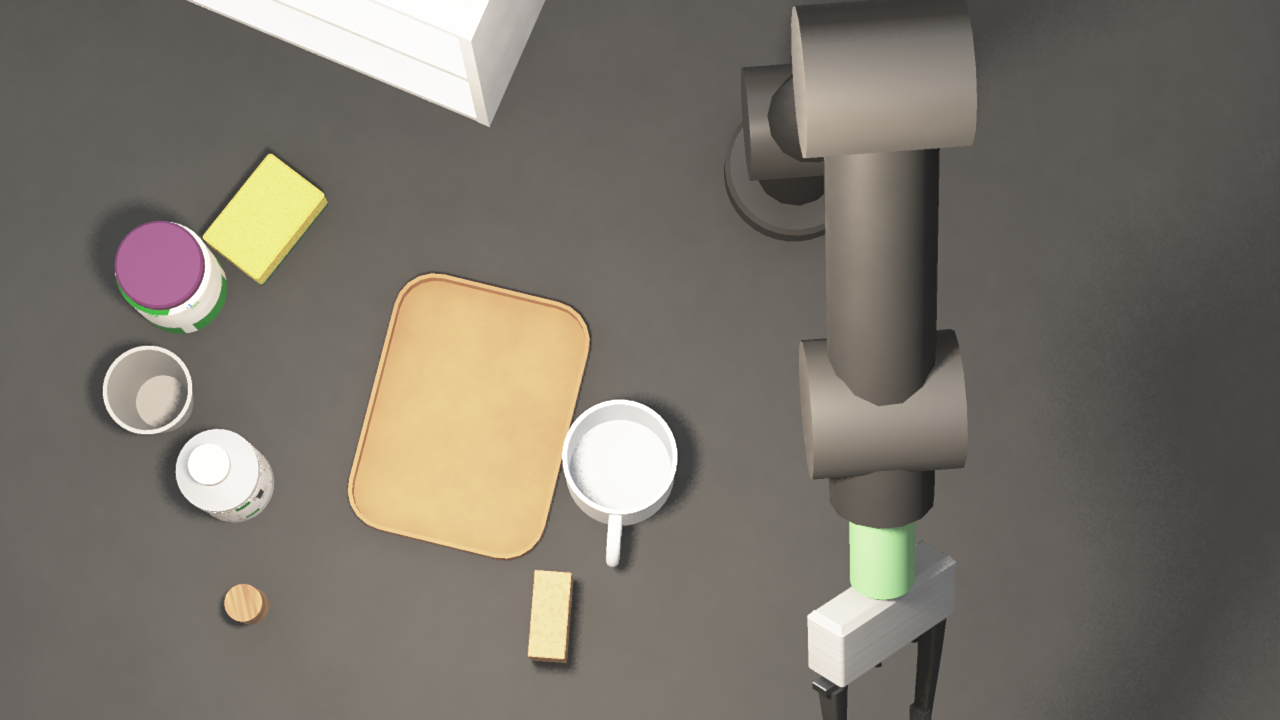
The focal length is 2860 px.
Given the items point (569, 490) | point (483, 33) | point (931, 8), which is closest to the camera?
point (931, 8)

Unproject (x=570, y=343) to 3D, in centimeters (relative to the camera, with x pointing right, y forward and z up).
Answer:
(-5.5, 227.5, 1.3)

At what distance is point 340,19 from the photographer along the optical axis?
2.168 metres

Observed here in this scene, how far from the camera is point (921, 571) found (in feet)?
5.954

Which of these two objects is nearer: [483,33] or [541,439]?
[483,33]

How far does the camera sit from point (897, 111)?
1.539m

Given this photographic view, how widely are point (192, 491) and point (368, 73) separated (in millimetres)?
380

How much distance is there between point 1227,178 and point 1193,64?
0.097 m

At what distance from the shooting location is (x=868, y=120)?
1.541 meters

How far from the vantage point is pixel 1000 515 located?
2.260 m

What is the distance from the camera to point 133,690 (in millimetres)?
2238

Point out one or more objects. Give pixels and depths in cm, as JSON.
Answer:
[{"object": "jar", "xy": [170, 277], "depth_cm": 216.5}, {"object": "bottle", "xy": [224, 475], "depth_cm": 211.9}]

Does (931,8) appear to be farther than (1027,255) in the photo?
No

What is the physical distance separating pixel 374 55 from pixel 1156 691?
0.800m

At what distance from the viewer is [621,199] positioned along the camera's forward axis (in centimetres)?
229.5

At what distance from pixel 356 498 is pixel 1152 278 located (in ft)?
2.158

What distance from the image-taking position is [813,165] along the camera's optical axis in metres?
2.081

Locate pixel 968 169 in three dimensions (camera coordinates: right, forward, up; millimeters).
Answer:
(264, 2299, 153)
